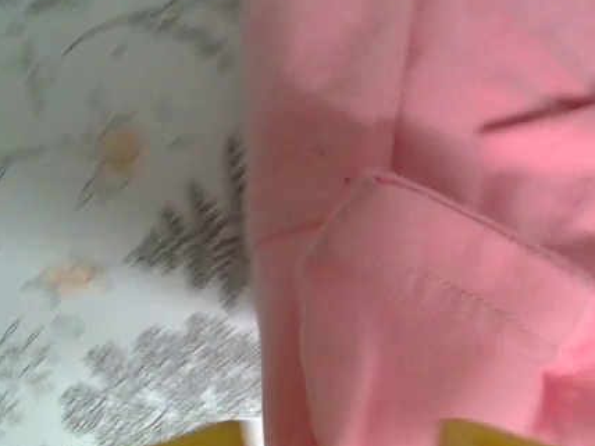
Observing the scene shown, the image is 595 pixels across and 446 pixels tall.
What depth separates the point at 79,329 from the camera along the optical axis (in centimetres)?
17.9

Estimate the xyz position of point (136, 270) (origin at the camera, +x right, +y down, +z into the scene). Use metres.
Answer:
(-0.053, 0.016, 0.182)

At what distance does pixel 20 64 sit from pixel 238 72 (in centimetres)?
6.7

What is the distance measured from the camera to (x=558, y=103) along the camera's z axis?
207mm

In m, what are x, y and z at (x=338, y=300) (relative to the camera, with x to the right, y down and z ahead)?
(0.011, 0.021, 0.145)

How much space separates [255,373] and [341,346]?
59mm

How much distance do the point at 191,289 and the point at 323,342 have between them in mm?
60

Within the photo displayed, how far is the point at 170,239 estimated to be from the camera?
0.184 m

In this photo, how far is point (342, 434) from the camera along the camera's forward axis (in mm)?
139

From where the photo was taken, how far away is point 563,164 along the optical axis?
207 mm

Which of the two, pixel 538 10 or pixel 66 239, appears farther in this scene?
pixel 538 10

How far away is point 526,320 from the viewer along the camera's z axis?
0.144 meters

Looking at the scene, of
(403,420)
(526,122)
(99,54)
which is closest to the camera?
(403,420)

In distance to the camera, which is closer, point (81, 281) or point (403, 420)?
point (403, 420)

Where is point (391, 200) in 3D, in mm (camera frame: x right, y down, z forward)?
(25, -6, 146)

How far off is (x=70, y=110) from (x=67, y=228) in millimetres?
37

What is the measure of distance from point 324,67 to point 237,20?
0.108 ft

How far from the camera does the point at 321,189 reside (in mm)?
182

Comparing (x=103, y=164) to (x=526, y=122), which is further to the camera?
(x=526, y=122)

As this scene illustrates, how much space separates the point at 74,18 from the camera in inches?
6.91

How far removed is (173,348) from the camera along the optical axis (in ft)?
0.608

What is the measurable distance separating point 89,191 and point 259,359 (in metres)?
0.080

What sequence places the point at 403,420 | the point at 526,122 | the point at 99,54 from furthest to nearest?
the point at 526,122
the point at 99,54
the point at 403,420
